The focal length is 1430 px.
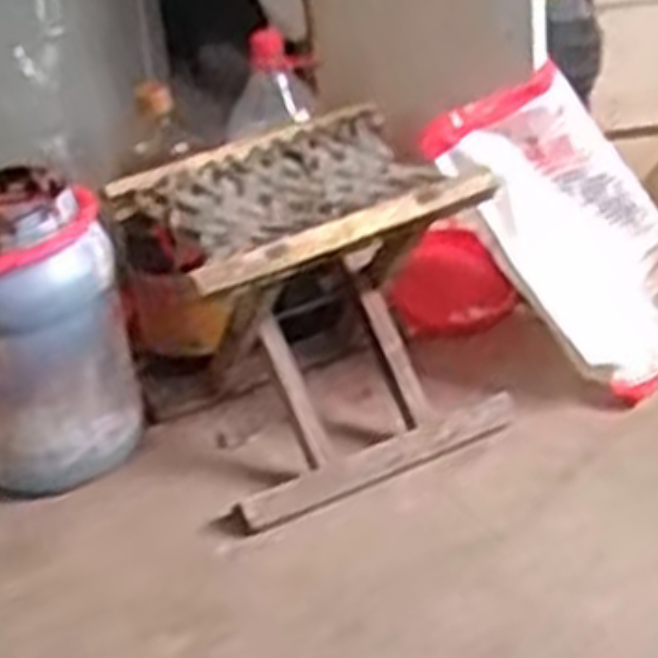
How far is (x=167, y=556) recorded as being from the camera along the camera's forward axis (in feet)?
3.90

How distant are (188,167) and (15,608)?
1.332 feet

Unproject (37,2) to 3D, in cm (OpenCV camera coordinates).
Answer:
(-27.4, -30.7, 134.0)

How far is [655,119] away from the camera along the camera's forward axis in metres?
1.48

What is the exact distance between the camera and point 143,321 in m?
1.37

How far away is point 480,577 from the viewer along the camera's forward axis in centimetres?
114.7

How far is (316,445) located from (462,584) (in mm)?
194

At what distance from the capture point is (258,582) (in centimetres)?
117.5

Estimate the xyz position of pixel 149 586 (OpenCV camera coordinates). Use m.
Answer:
(-0.147, 0.210, 1.166)

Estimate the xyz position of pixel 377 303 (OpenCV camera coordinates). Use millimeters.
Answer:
(42, -23, 1246)

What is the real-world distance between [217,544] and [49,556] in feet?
0.48

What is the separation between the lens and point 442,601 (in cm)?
113.4

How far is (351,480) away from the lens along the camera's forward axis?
1.25 meters

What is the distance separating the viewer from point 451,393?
133.9 centimetres

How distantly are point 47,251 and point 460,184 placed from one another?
34.7 cm

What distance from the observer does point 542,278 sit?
125.3 cm
